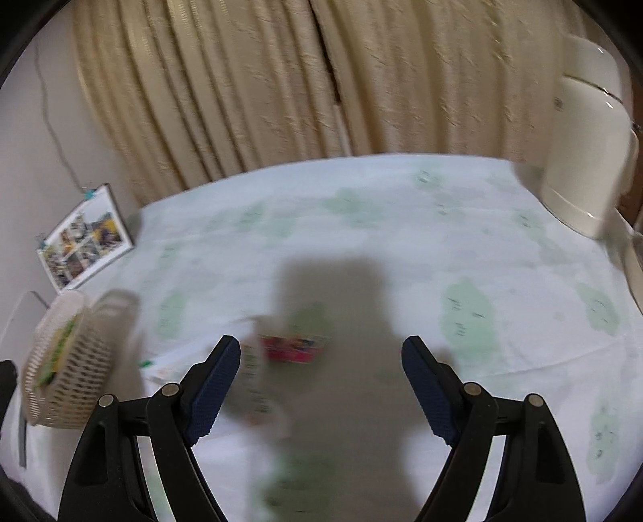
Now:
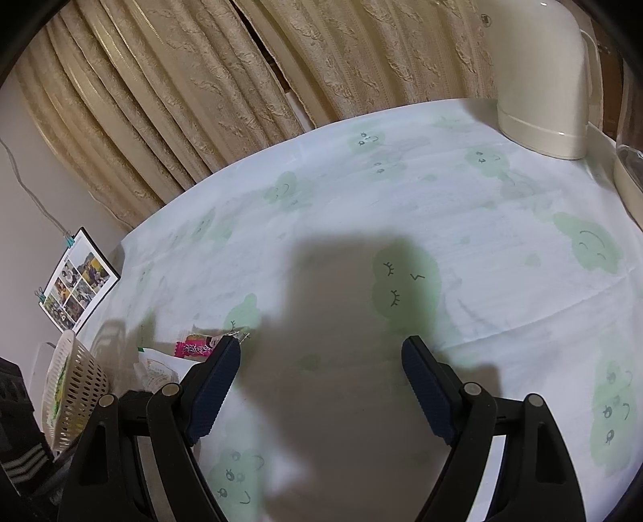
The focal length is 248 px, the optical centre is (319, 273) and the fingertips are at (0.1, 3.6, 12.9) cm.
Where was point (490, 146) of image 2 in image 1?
[532, 213]
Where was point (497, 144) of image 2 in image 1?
[537, 212]
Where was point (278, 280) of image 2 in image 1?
[349, 294]
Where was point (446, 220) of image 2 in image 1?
[499, 271]
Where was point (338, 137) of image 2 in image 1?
[401, 168]
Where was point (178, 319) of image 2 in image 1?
[219, 310]
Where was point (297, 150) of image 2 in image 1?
[361, 169]
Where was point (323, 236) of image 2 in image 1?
[393, 261]
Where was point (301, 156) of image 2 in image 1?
[365, 176]
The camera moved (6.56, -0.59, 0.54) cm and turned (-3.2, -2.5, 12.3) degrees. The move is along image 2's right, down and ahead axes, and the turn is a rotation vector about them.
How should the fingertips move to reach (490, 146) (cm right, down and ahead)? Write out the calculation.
In image 1: (532, 213)
Lens distortion: too large to triangulate
Depth: about 18.6 cm
Right of the camera: about 17.7 cm
Down from the camera: about -13.1 cm
From the fingertips = (right, down, depth) - fingertips = (17.7, -13.1, 18.6) - (0.1, 3.6, 12.9) = (17.6, -16.7, 5.7) cm
Would closing now pinch that exact spot? no
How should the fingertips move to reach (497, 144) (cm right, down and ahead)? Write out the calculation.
In image 1: (537, 212)
Lens distortion: too large to triangulate
Depth: about 18.4 cm
Right of the camera: about 18.7 cm
Down from the camera: about -13.5 cm
From the fingertips = (right, down, depth) - fingertips = (18.7, -13.5, 18.4) - (0.1, 3.6, 12.9) = (18.6, -17.1, 5.5) cm
Would closing now pinch that exact spot? no
